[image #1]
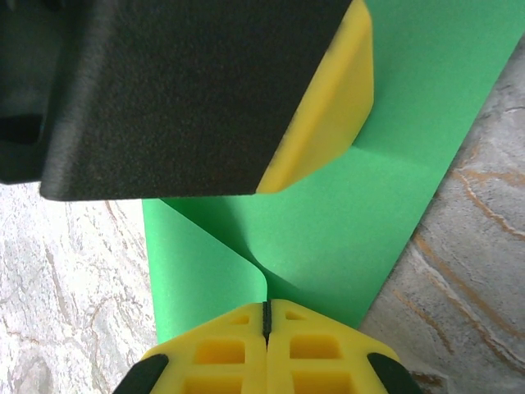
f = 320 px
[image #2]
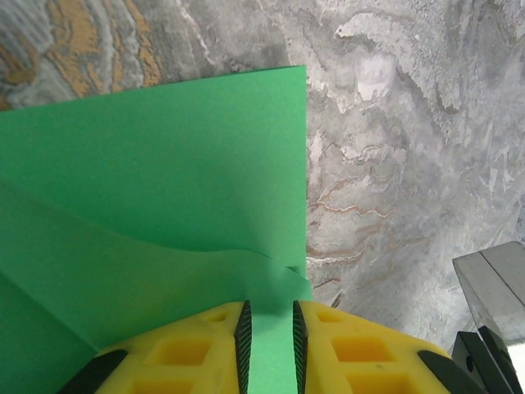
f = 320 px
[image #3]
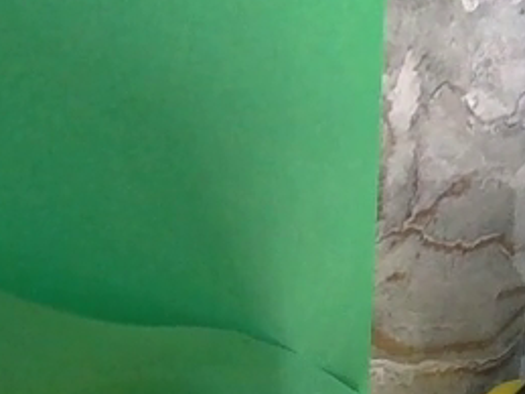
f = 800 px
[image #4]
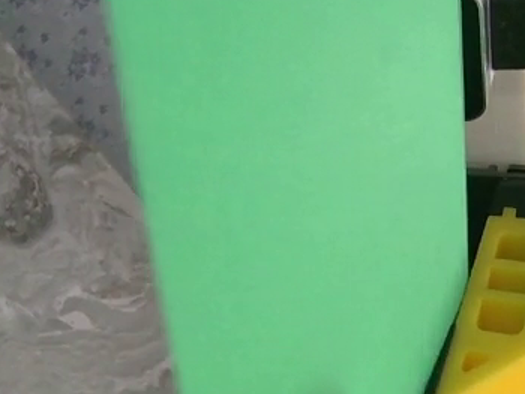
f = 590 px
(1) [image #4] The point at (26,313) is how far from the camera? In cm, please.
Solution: Roughly 49.1 cm
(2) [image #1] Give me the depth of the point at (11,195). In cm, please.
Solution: Roughly 20.8 cm
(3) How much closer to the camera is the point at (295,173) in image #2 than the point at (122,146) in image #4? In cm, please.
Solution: 70.0 cm
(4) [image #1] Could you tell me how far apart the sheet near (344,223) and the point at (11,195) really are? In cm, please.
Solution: Roughly 22.3 cm
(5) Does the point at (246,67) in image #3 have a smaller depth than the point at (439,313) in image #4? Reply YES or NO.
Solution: YES
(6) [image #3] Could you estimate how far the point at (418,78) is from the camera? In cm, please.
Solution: Roughly 10.0 cm
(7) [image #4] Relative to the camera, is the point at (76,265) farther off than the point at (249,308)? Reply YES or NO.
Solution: YES
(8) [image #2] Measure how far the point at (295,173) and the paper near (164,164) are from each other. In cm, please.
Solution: Roughly 3.9 cm
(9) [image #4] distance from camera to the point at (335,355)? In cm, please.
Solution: Roughly 8.4 cm
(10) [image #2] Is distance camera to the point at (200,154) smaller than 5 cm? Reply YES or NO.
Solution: NO
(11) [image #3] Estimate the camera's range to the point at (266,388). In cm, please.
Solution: Roughly 9.2 cm
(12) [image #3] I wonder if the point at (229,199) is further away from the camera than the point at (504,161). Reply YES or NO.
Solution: NO
